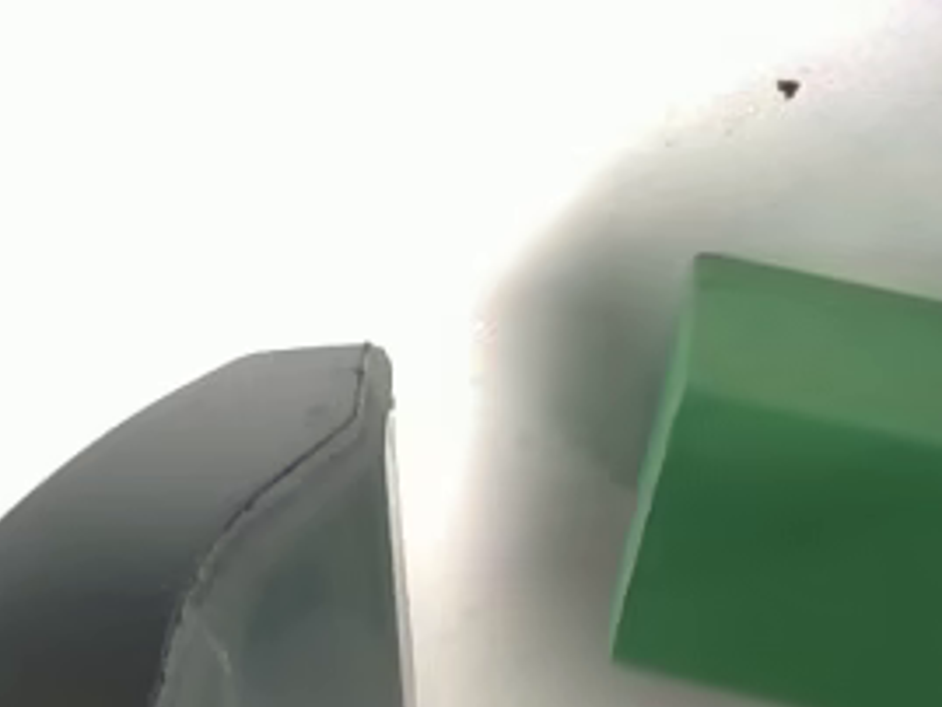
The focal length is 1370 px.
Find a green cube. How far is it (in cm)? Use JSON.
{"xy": [849, 474], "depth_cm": 14.4}
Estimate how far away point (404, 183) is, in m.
0.18
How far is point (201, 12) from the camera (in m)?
0.18
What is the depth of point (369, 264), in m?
0.19
